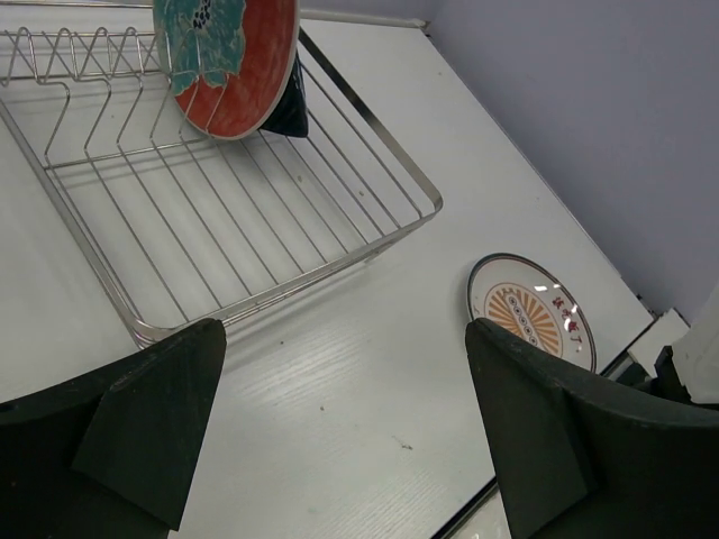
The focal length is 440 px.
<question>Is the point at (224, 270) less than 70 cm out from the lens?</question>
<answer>yes</answer>
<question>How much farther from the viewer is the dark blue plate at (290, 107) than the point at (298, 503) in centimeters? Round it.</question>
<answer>10 cm</answer>
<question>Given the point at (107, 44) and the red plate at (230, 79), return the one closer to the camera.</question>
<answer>the red plate at (230, 79)</answer>
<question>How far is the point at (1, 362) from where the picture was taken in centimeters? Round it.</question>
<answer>30 cm</answer>
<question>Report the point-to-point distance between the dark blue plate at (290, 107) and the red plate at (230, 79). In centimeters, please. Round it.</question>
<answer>6 cm</answer>
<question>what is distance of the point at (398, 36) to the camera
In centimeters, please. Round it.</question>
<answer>82 cm</answer>
